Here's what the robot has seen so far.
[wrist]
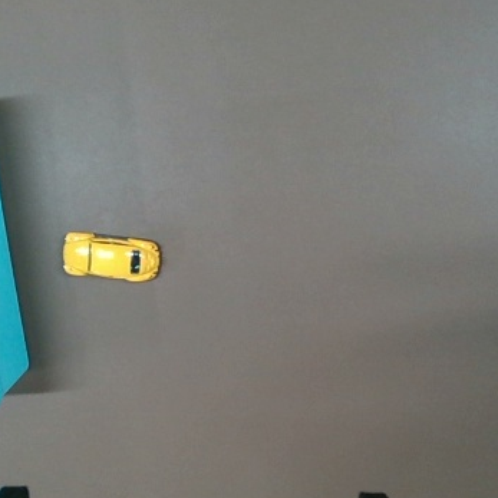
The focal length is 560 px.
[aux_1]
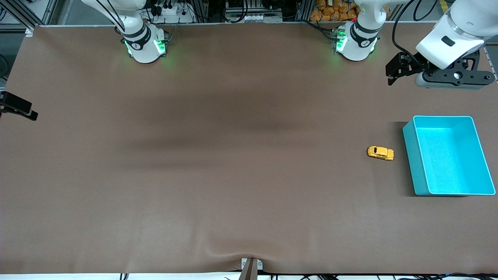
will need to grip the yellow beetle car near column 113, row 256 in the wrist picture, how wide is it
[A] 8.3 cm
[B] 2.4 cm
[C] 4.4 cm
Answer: [C]
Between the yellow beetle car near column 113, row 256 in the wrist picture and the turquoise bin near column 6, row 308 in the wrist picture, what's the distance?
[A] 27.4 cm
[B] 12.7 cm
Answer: [B]
